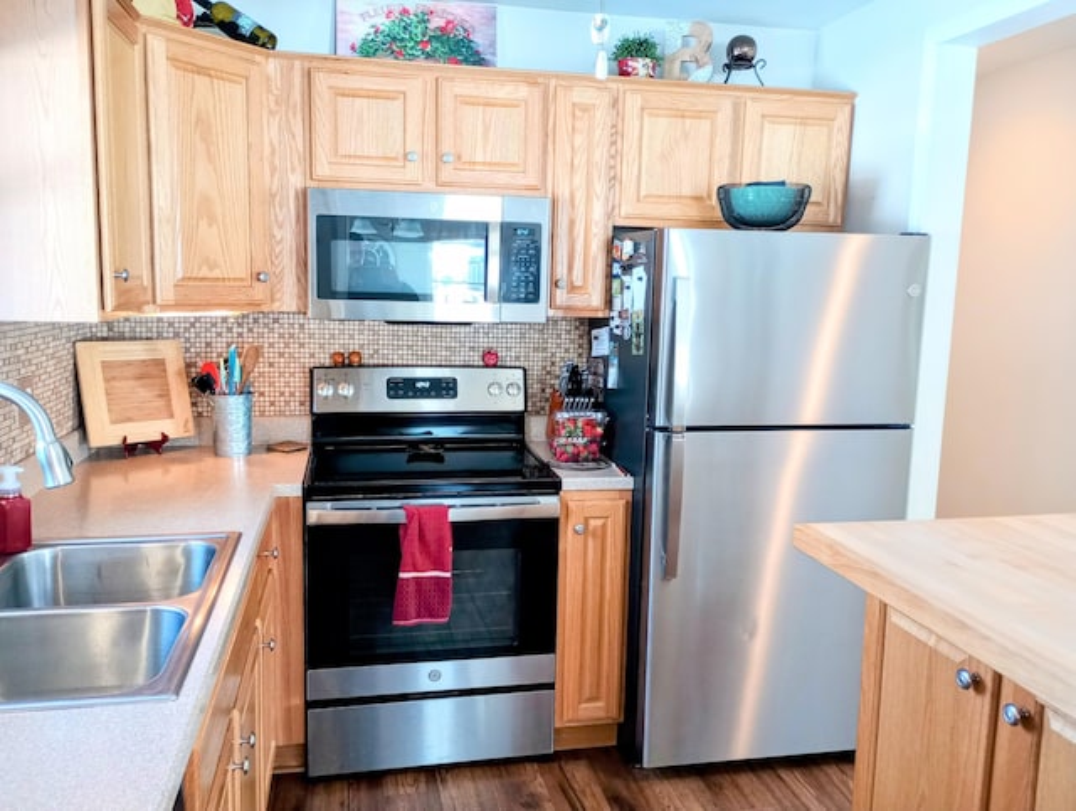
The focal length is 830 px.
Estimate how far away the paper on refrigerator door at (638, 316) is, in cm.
245.5
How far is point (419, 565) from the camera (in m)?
2.295
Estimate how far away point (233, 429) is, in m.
2.536
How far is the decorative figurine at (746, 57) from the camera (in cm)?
272.5
